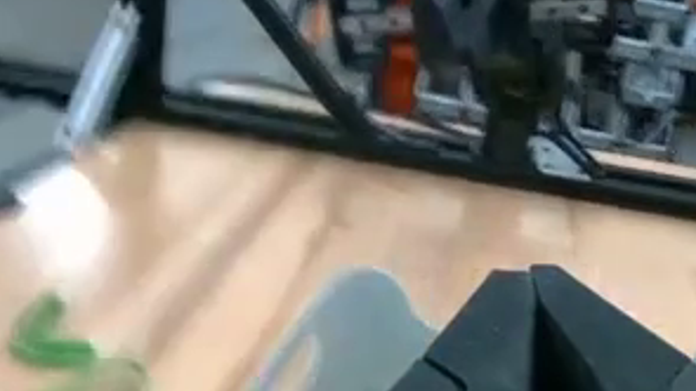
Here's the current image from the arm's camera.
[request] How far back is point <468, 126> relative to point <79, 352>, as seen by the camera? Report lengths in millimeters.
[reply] 404 mm
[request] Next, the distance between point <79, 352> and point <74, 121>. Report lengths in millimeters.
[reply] 312 mm
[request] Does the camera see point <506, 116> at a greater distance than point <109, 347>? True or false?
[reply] true
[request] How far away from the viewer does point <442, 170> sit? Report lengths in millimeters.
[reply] 711 mm
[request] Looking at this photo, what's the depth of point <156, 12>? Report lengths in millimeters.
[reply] 714 mm
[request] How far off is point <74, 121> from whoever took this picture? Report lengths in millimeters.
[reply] 668 mm
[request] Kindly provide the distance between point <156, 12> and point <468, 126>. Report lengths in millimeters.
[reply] 329 mm
